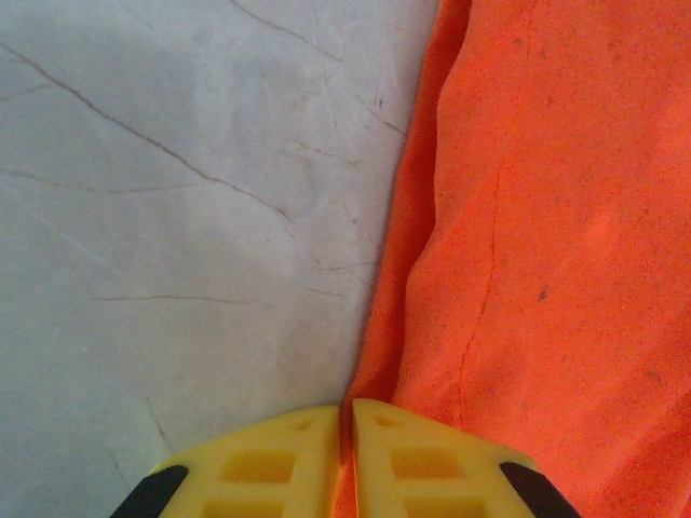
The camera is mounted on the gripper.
what is distance of the spot at pixel (274, 55) to the camera
A rough figure will do.
=> That's 6 cm.
what is distance of the spot at pixel (578, 344) to the camera
A rough figure will do.
=> That's 12 cm.
what is distance of the spot at pixel (570, 409) to the camera
A rough figure will do.
=> That's 12 cm.
what is distance of the spot at pixel (460, 286) to the camera
A rough figure will do.
=> That's 9 cm.
